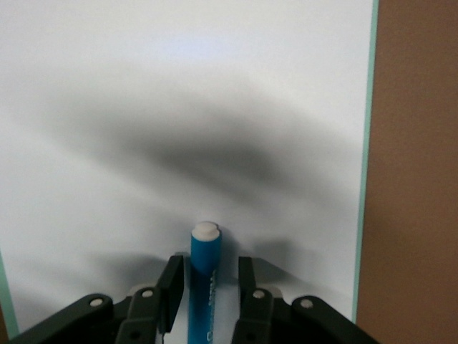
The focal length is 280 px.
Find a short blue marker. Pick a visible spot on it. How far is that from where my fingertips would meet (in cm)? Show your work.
Where the fingertips would meet: pixel (212, 274), depth ≈ 16.4 cm
Short blue marker: pixel (205, 280), depth ≈ 14.8 cm
Ahead = object depth - fingertip depth = 14.8 - 16.4 = -1.6 cm
Right of the fingertips ≈ -0.3 cm
Down from the fingertips ≈ -0.2 cm
Total distance = √(ahead² + right² + down²) = √((-1.6)² + (-0.3)² + (-0.2)²) = 1.6 cm
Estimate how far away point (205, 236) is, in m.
0.146
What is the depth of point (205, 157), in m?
0.151
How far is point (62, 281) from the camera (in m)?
0.168
